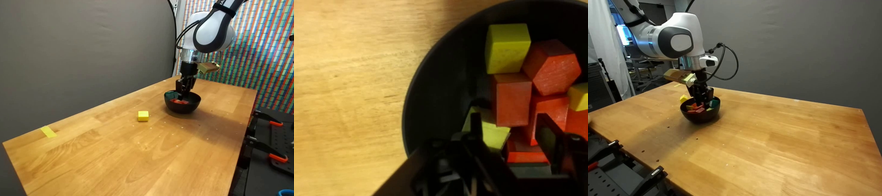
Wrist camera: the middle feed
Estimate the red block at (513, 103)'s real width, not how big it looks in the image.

28mm.

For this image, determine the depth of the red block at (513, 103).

169mm.

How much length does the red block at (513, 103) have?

43mm.

